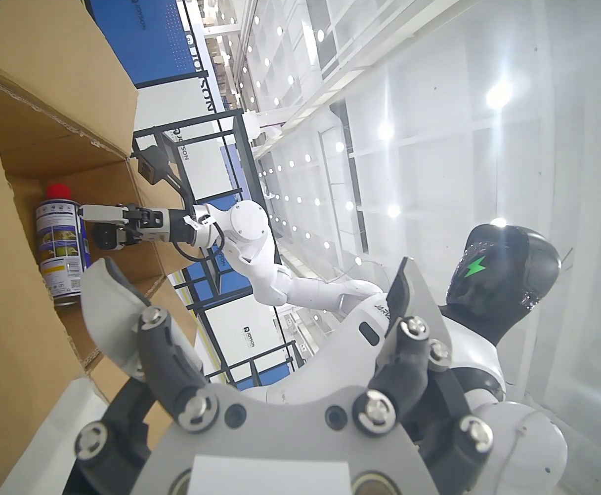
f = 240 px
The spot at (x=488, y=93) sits 2.59 m from the camera.
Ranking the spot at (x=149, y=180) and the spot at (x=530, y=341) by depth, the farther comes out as the spot at (x=530, y=341).
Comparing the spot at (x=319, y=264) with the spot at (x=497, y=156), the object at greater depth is the spot at (x=319, y=264).
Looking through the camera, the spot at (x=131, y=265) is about 0.43 m away.
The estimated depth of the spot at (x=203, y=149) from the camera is 2.78 m.
